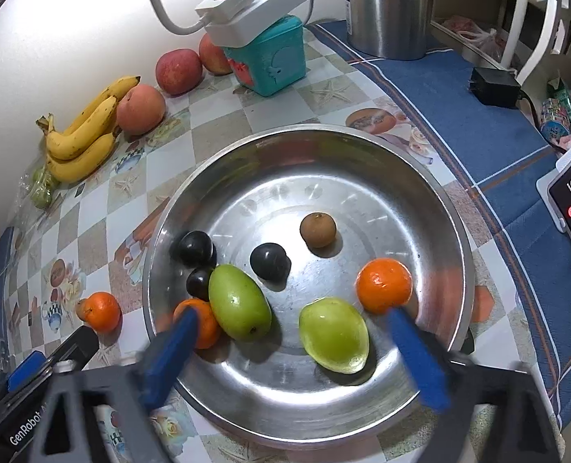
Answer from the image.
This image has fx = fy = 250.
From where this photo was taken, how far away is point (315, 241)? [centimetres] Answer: 17.2
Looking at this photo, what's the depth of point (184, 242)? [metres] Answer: 0.184
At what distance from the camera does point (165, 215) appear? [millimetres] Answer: 187
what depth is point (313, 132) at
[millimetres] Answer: 190
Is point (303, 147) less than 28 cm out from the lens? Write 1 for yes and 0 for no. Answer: 1
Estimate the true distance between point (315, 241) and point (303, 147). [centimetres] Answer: 8.2
